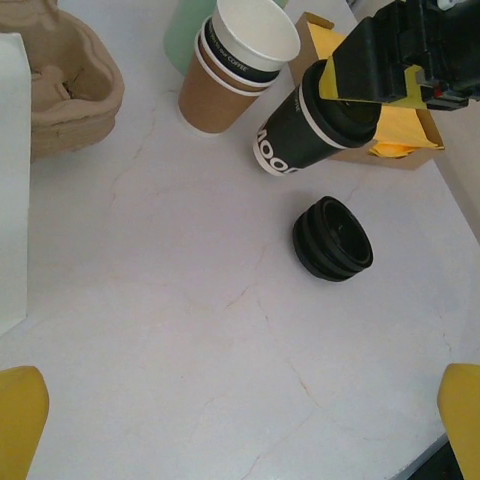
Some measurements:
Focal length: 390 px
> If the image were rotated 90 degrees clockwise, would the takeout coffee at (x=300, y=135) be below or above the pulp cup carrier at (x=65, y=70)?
below
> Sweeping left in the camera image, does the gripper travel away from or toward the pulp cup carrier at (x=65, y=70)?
toward
